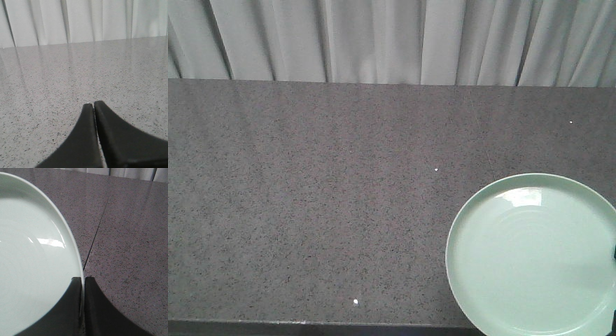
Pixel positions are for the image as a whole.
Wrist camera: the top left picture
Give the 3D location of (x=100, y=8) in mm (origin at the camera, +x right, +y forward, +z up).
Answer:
(65, 684, 300)

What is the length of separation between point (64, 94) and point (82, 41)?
50.0 cm

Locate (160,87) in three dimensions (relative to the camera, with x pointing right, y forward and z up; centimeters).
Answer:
(15.2, 35.2, -0.6)

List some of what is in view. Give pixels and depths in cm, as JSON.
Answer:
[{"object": "pale curtain", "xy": [76, 21], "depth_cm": 69.5}]

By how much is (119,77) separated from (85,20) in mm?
388

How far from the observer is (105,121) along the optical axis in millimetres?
87

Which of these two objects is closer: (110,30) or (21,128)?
(21,128)

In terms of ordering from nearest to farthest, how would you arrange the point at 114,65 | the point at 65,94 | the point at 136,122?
the point at 136,122 < the point at 65,94 < the point at 114,65

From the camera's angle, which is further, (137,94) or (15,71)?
(15,71)

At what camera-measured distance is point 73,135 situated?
0.247 ft

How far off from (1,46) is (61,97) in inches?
24.11

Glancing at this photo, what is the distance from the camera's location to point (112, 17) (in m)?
0.687

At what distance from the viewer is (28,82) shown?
16.29 inches

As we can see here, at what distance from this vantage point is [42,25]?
715 mm

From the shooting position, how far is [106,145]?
3.24 inches

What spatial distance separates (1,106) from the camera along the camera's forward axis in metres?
0.325

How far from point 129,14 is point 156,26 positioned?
124mm

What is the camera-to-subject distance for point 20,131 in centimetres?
26.1
